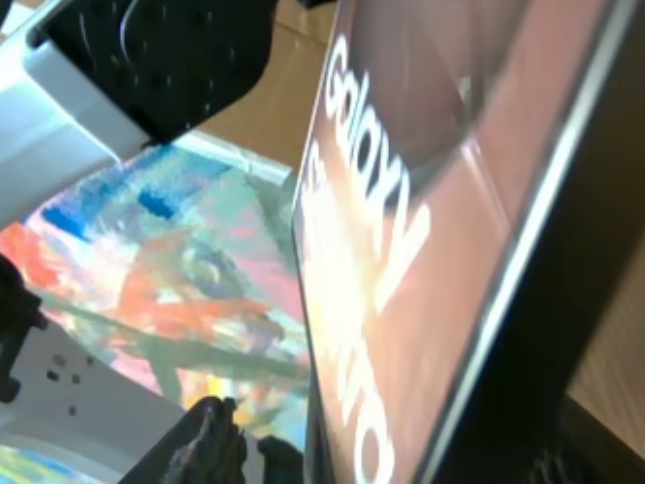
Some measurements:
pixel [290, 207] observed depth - 104.1 centimetres
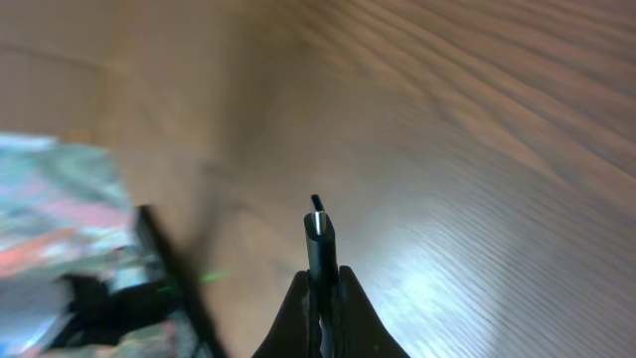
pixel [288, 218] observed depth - 34.7 centimetres
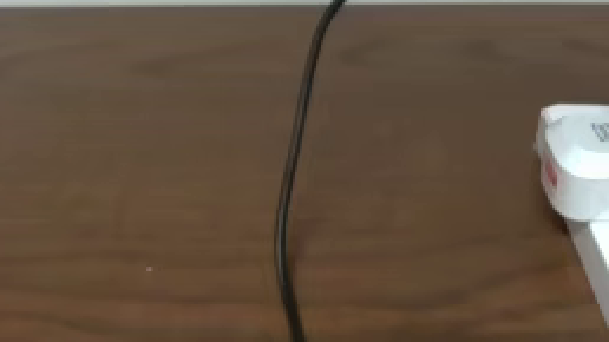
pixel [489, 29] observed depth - 55.9 centimetres
